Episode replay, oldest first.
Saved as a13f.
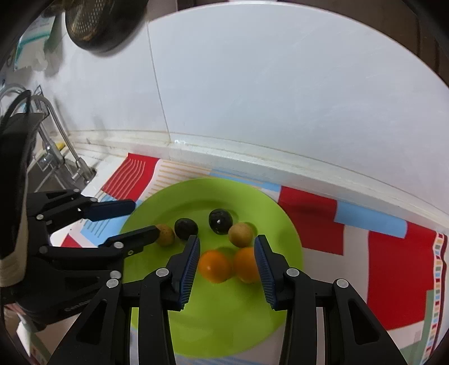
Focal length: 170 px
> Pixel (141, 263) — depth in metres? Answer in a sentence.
I'd estimate 0.174 m.
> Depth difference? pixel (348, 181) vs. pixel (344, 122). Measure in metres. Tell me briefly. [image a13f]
Close to 0.044 m.
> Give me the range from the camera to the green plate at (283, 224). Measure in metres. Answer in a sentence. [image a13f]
I'd say 0.190 m.
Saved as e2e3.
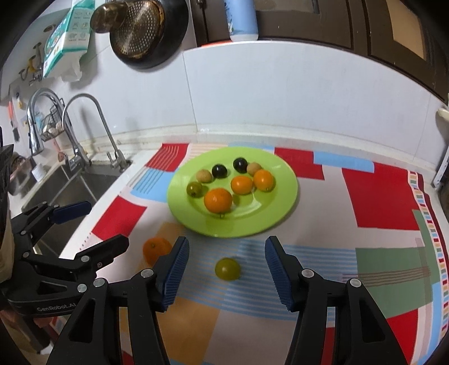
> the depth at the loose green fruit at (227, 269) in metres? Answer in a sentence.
I'd say 0.177 m.
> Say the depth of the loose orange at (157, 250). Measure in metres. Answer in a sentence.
The depth is 0.191 m.
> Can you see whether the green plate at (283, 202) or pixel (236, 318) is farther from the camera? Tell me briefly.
The green plate at (283, 202), I'd say.
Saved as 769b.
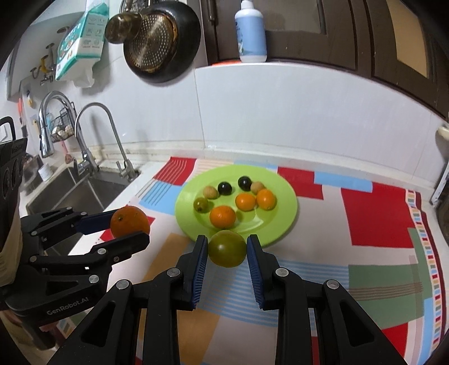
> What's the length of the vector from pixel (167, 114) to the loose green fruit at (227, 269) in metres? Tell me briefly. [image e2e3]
Looks like 0.386 m.
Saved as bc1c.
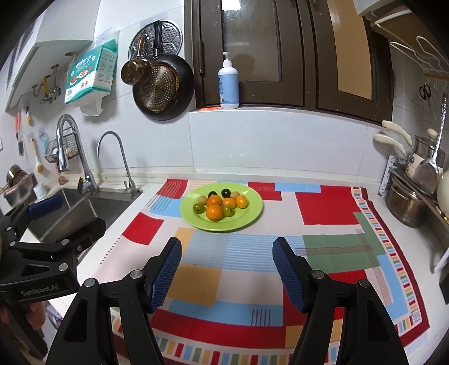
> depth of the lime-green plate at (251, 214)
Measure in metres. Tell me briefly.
Around 0.416 m.
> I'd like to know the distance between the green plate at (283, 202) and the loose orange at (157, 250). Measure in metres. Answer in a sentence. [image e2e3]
It comes to 0.186 m.
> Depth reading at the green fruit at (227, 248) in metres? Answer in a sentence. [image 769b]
The green fruit at (227, 248) sits about 0.110 m away.
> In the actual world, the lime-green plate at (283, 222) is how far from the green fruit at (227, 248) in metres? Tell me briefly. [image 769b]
approx 0.173 m
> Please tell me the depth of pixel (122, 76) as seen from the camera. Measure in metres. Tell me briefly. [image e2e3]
Roughly 0.326 m from the viewpoint.
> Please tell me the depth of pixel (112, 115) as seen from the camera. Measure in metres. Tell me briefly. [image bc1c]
Depth: 0.523 m.
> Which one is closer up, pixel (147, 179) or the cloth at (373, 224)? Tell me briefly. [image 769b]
the cloth at (373, 224)
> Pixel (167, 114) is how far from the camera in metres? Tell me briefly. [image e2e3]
Close to 0.389 m.
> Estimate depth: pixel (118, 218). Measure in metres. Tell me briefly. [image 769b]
Looks like 0.130 m.
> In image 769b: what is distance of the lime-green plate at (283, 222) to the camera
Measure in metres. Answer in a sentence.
It's 0.259 m away.
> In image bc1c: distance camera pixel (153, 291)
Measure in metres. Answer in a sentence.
I'd estimate 0.065 m.
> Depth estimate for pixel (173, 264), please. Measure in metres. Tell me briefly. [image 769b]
0.234 m from the camera.
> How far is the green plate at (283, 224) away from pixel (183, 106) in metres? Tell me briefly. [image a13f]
Around 0.202 m, point to point.
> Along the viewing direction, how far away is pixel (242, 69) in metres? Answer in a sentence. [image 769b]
It's 0.281 m away.
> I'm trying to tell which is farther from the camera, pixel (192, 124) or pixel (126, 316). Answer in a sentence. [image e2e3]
Pixel (192, 124) is farther.
